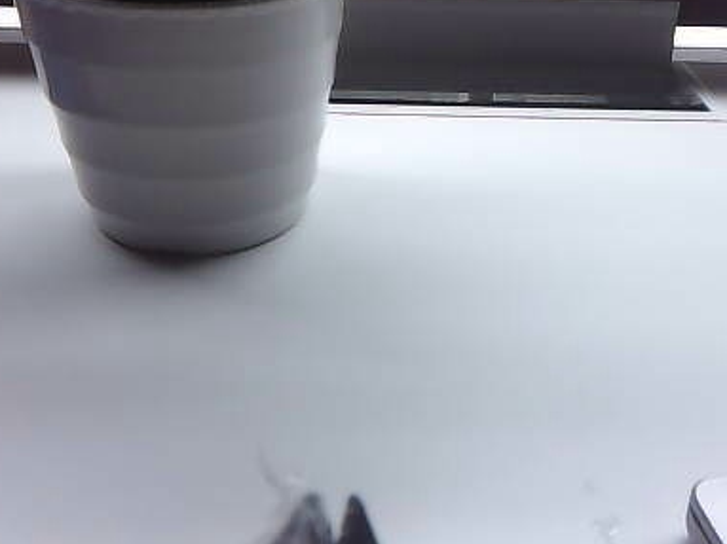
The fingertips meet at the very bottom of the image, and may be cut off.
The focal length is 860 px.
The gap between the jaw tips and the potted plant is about 29.8 cm.
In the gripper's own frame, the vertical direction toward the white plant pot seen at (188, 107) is down.
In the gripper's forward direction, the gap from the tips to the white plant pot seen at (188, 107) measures 28.6 cm.
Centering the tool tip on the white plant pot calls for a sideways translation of 9.3 cm left.
